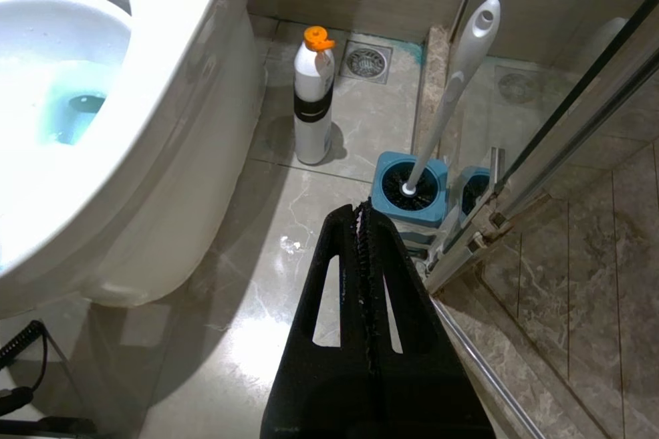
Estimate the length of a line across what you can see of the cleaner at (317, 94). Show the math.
Actual size ≈ 5.7 cm
Edges: (294, 94), (331, 95)
Size in pixels = √((331 − 294)² + (95 − 94)²) = 37 px
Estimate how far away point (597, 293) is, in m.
0.695
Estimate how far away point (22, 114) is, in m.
0.537
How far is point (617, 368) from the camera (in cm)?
65.5
